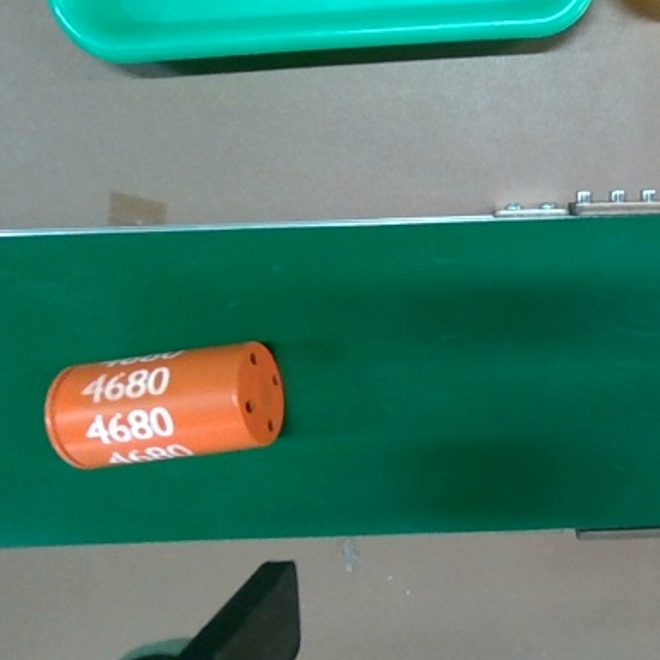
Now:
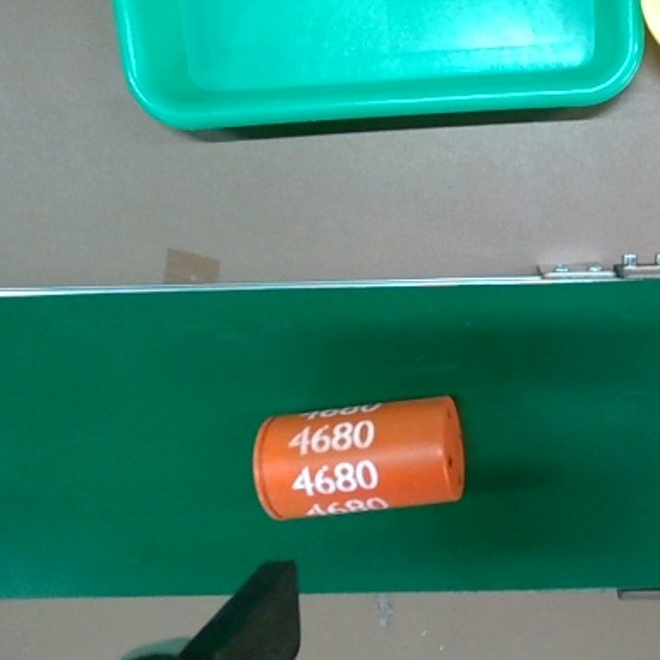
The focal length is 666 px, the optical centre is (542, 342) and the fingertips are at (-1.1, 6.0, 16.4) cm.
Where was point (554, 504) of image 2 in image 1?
[508, 448]
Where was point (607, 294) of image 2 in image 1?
[560, 232]
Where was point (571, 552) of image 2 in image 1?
[527, 494]
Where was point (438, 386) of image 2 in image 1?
[381, 330]
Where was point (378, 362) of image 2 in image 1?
[322, 305]
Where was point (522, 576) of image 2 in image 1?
[483, 519]
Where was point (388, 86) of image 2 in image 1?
[334, 17]
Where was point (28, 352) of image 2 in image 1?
out of view
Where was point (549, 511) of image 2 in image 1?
[503, 455]
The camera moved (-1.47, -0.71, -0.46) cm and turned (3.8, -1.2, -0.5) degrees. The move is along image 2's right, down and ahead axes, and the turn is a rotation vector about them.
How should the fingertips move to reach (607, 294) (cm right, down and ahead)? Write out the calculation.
In image 1: (560, 232)
Lens distortion: small
Corrected for the turn = (560, 232) rotated by (-3.8, 1.2, 0.5) degrees = (575, 277)
Shift in x = 575 - 607 = -32 px
Pixels from centre = 575 - 542 = 33 px
Depth = (focal length * move right - pixels from centre * move ahead) / shift = (666 * (-1.47) - 33 * (-0.46)) / (-32) = (-979.02 - (-15.18)) / (-32) = -963.84 / (-32) = 30.1 cm
Right of the camera = (x - centre x) * depth / focal length = (607 - 542) * 30.1 / 666 = 2.9 cm
Down from the camera = (y - centre y) * depth / focal length = (294 - 342) * 30.1 / 666 = -2.2 cm
From the fingertips = (right, down, depth) - fingertips = (2.9, -2.2, 30.1) - (-1.1, 6.0, 16.4) = (4.0, -8.2, 13.7) cm
Between the fingers? no
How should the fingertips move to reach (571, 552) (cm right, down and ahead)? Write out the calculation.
In image 1: (527, 494)
Lens distortion: small
Corrected for the turn = (527, 494) rotated by (-3.8, 1.2, 0.5) degrees = (539, 541)
Shift in x = 539 - 571 = -32 px
Pixels from centre = 539 - 542 = -3 px
Depth = (focal length * move right - pixels from centre * move ahead) / shift = (666 * (-1.47) - (-3) * (-0.46)) / (-32) = (-979.02 - 1.38) / (-32) = -980.4 / (-32) = 30.6 cm
Right of the camera = (x - centre x) * depth / focal length = (571 - 542) * 30.6 / 666 = 1.3 cm
Down from the camera = (y - centre y) * depth / focal length = (552 - 342) * 30.6 / 666 = 9.6 cm
From the fingertips = (right, down, depth) - fingertips = (1.3, 9.6, 30.6) - (-1.1, 6.0, 16.4) = (2.4, 3.6, 14.2) cm
Between the fingers? no
